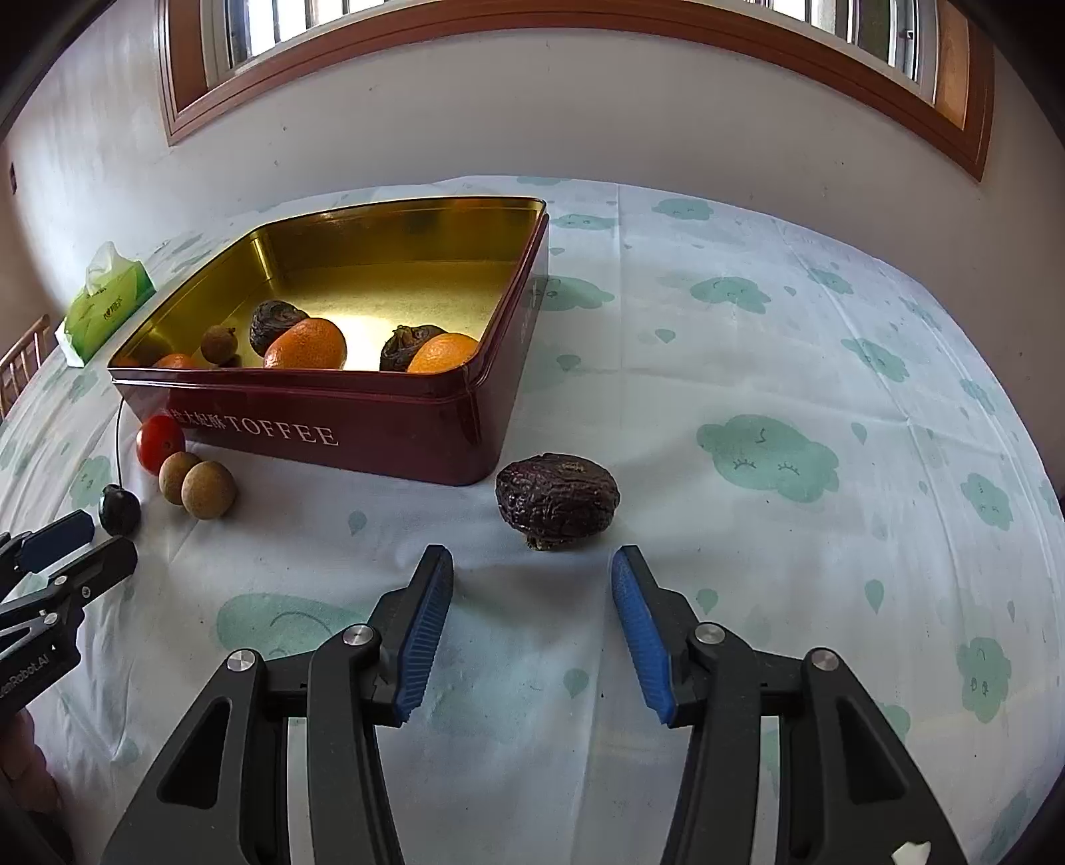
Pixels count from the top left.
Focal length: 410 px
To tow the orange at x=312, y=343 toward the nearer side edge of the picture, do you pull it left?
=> yes
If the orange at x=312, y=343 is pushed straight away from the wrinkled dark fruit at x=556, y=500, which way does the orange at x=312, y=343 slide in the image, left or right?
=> left
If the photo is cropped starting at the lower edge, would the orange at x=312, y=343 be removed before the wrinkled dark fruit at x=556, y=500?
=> no
